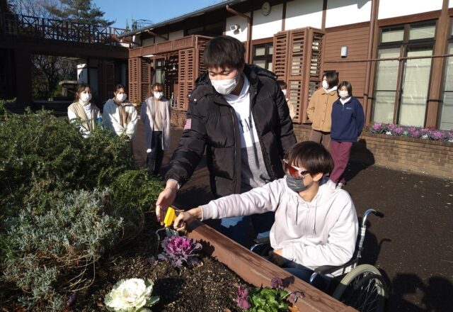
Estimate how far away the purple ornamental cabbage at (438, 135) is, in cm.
757.8
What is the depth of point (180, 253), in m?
2.125
